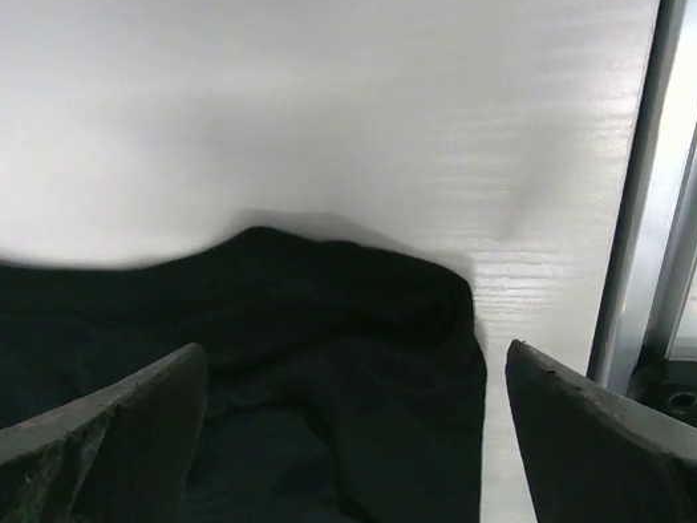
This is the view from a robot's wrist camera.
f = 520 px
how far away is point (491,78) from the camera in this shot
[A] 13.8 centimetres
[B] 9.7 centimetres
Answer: [A] 13.8 centimetres
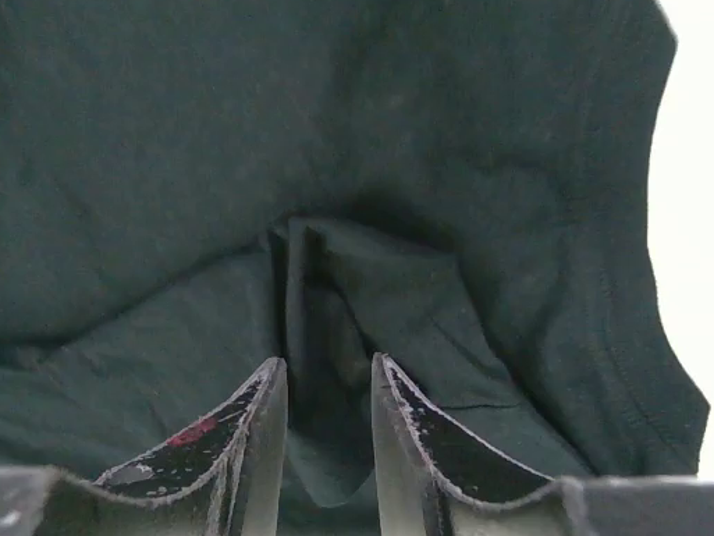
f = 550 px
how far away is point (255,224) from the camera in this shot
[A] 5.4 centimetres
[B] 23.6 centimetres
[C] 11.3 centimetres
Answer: [B] 23.6 centimetres
